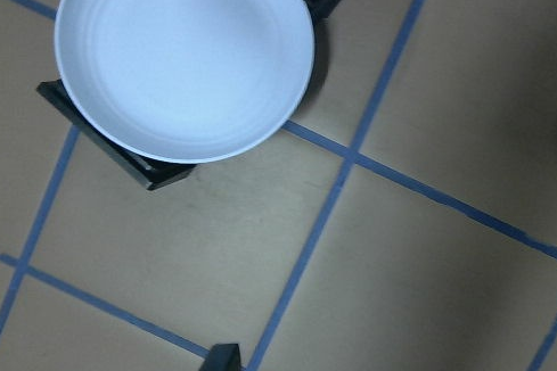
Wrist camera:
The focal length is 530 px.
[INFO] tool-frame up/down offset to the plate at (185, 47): 12.4 cm up
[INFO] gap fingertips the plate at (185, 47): 37.2 cm
